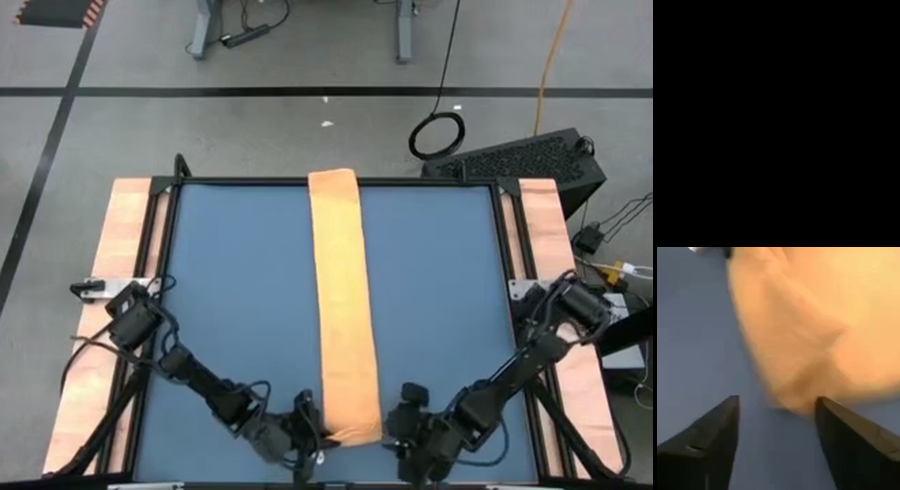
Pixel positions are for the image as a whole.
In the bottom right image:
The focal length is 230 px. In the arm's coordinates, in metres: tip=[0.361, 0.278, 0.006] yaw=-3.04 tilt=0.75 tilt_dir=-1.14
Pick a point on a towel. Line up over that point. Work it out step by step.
Towel: pixel (848, 316)
Where the gripper would land: (785, 408)
Gap right in the image ≈ 0.039 m
Gap up in the image ≈ 0.050 m
Image right, in the arm's axes = (cos(yaw), sin(yaw)) = (cos(-3.04), sin(-3.04)) = (-0.995, -0.101)
Image up, in the arm's axes = (-sin(yaw), cos(yaw)) = (0.101, -0.995)
Move = gap right × image right + gap up × image up = 0.039 × (-0.995, -0.101) + 0.050 × (0.101, -0.995) = (-0.034, -0.054) m
Goal = tip + move = (0.361, 0.278) + (-0.034, -0.054) = (0.327, 0.224) m
Length of the move = √((-0.034)² + (-0.054)²) = 0.064 m
Lined up before moving (within 0.02 m)? 0.064 ≥ 0.02, so no
